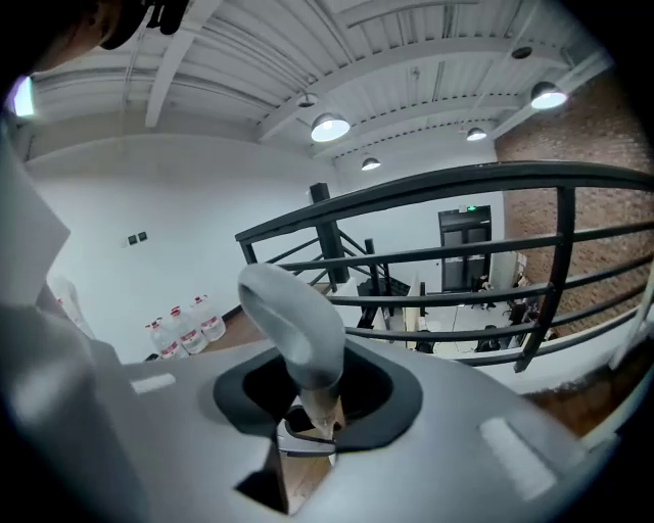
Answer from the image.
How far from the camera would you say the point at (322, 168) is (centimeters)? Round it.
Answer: It's 427 centimeters away.
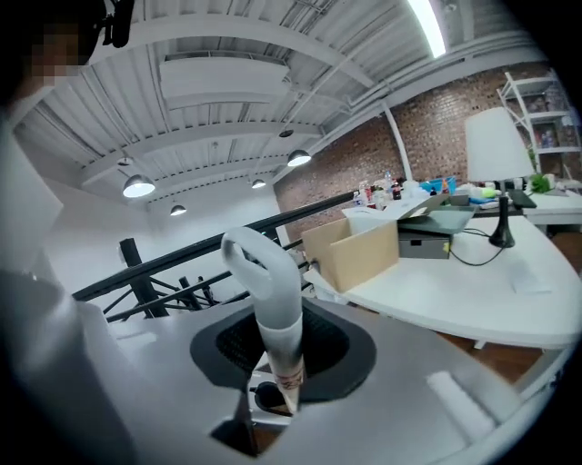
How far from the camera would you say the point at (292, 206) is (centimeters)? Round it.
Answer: It's 573 centimeters away.
